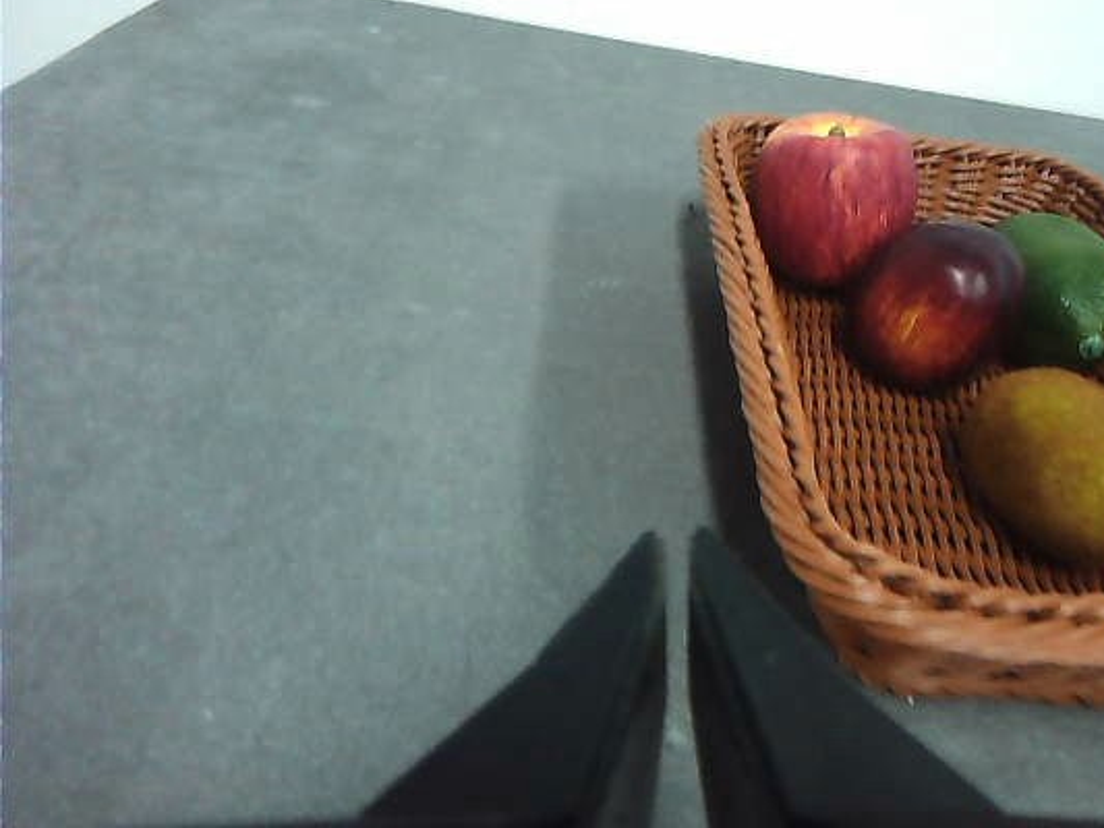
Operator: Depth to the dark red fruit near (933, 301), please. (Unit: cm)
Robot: 33.0cm from the camera.
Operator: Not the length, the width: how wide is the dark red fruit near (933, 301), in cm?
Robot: I'd estimate 6.6cm.
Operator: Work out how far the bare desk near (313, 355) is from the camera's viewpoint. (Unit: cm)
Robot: It's about 32.9cm away.
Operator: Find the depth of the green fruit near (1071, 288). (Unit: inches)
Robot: Depth: 14.0in.
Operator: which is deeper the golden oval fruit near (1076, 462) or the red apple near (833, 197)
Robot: The red apple, by depth.
